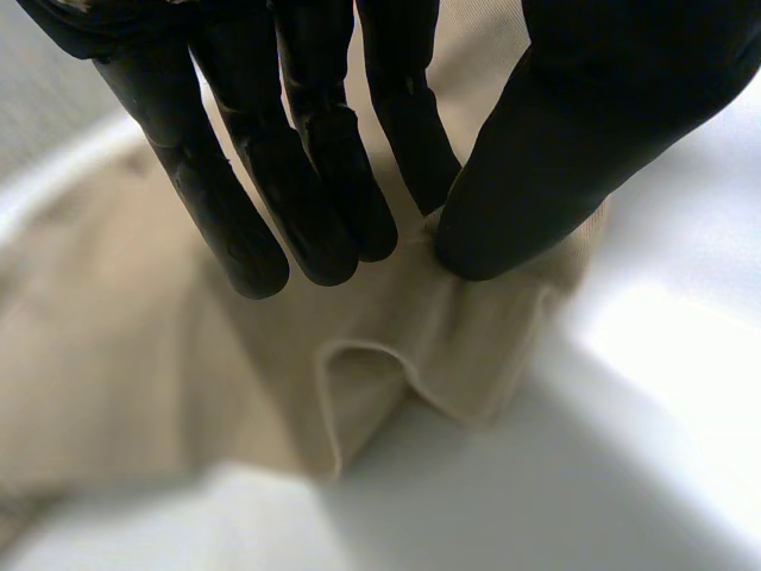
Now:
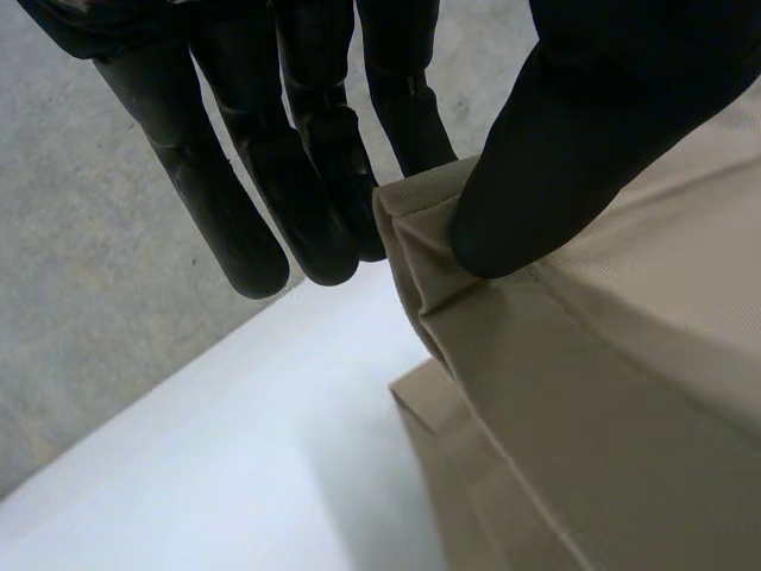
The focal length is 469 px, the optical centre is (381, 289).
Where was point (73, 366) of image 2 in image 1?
out of view
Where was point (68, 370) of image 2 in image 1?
out of view
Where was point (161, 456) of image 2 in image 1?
[12, 204]
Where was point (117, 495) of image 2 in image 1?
out of view
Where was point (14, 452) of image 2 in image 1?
out of view
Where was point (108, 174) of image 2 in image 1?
out of view
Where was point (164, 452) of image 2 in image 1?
[15, 202]
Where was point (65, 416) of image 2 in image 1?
out of view
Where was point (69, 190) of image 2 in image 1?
out of view
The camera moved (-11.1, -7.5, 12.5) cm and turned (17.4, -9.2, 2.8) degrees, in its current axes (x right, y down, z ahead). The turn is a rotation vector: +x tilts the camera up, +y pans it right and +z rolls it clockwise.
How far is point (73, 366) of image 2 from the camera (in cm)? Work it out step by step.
In image 1: out of view, so can't triangulate
Depth ≈ 58.8 cm
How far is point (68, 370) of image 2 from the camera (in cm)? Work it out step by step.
In image 1: out of view, so can't triangulate
Depth ≈ 58.7 cm
